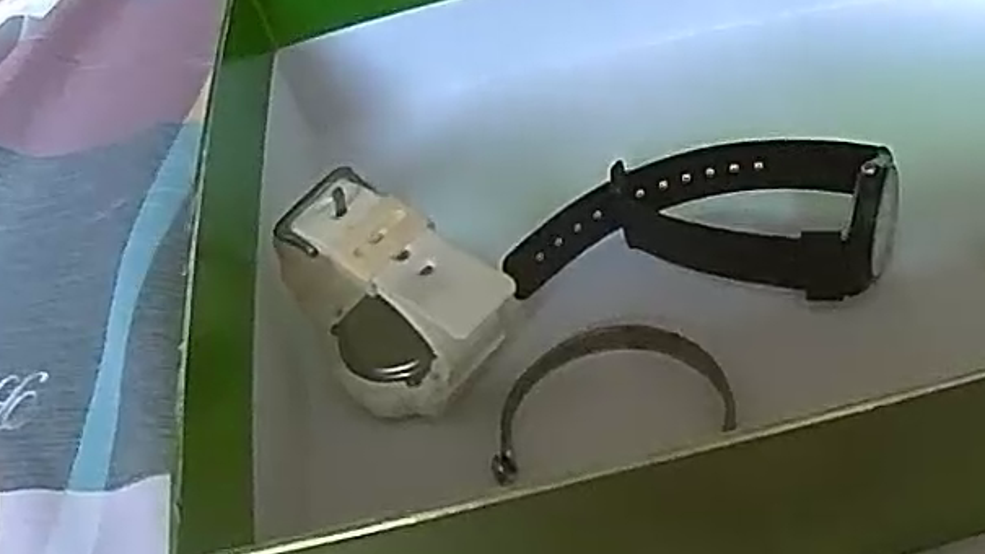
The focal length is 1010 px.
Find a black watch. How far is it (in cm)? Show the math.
Location: (823, 261)
Edge pixels: (551, 217), (895, 220)
Apparent size = √((895 - 551)² + (220 - 217)²) = 344 px
Actual size ≈ 9.1 cm
Depth = focal length · actual size / apparent size = 1010 · 9.1 / 344 = 26.7 cm
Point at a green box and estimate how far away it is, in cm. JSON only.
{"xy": [787, 504], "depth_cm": 18.0}
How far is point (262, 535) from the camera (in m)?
0.203
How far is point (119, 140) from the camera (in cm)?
33.7
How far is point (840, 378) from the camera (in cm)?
24.4
